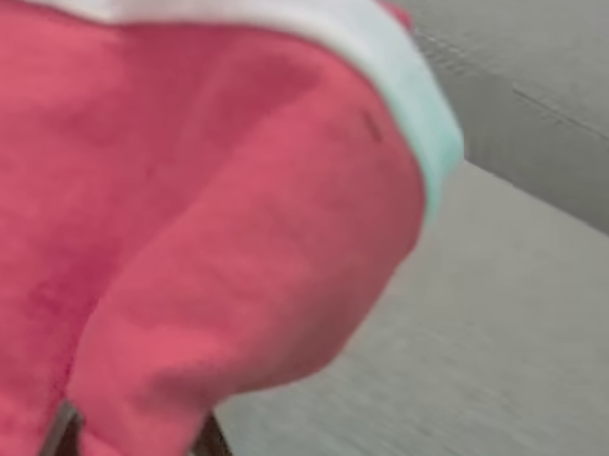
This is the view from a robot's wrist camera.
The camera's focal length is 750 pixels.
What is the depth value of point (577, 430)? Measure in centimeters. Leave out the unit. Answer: 21.3
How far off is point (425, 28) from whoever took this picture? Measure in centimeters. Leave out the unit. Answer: 47.8
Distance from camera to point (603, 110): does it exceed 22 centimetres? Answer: yes
